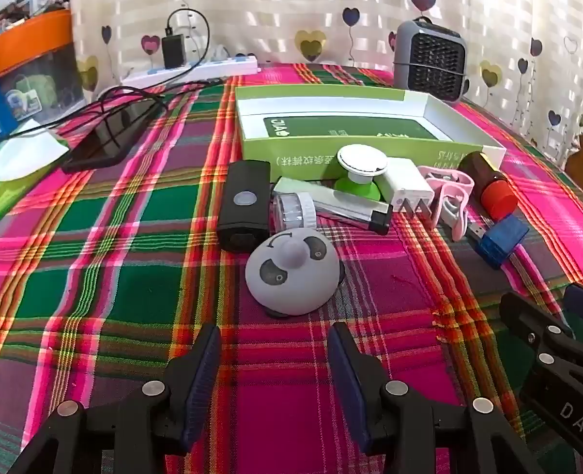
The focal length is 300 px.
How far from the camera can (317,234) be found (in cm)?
14.4

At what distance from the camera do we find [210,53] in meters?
0.497

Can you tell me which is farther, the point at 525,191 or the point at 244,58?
the point at 244,58

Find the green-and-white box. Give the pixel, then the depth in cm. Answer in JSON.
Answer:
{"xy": [371, 119], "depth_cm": 31.1}

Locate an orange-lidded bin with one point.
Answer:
(27, 56)

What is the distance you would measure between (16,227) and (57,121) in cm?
27.3

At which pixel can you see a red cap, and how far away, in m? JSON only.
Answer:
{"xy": [492, 185], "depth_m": 0.187}

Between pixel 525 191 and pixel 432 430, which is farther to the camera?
pixel 525 191

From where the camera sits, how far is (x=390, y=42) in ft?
1.780

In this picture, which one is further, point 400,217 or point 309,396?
point 400,217

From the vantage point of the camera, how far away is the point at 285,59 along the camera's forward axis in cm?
56.2

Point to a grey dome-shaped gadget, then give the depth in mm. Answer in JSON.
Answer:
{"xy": [296, 272], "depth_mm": 130}

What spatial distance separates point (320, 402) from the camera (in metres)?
0.103

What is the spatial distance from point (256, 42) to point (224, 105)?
1.011 feet

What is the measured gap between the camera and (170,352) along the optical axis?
0.115 m

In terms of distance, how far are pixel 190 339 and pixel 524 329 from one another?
6.27 inches

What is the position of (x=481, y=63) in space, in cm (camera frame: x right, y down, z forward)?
(50.2, -46.0, 56.6)

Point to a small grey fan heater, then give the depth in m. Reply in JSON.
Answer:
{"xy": [431, 59], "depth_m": 0.341}

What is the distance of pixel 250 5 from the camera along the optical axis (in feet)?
1.507

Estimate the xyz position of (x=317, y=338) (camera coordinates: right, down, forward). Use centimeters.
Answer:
(1.2, 4.4, 12.5)

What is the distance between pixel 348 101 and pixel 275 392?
12.24 inches

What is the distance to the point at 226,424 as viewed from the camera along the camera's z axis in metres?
0.094

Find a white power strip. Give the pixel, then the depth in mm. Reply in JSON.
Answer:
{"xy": [196, 71], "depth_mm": 453}
